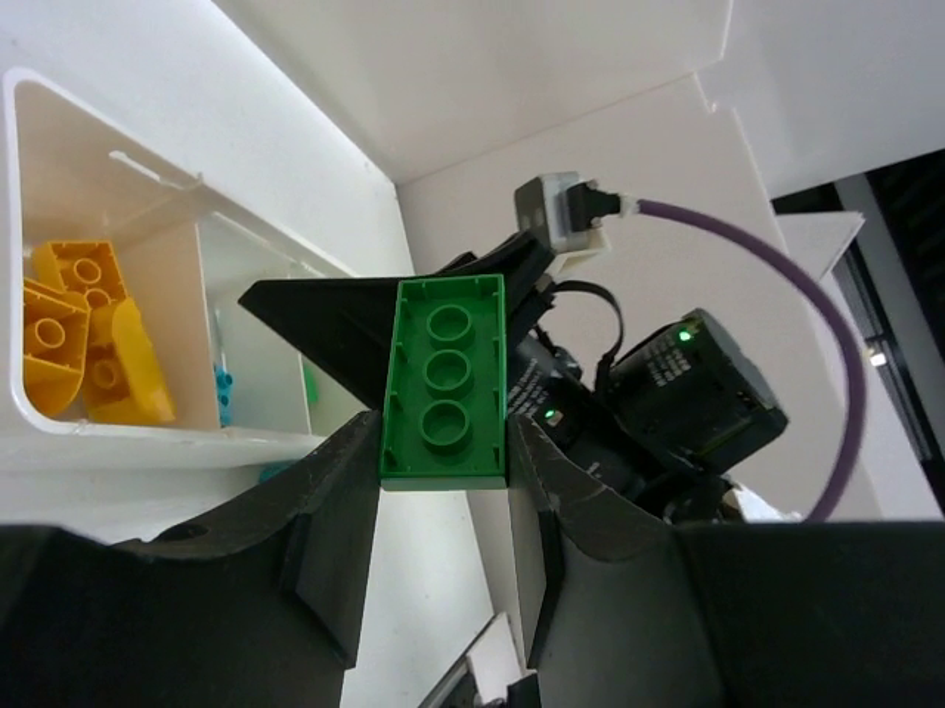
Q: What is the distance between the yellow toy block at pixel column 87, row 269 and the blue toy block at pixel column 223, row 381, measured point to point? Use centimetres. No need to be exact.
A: 10
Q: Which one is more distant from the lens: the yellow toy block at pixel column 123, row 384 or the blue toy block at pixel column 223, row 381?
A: blue toy block
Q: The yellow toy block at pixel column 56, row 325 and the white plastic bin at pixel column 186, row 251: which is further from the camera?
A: white plastic bin
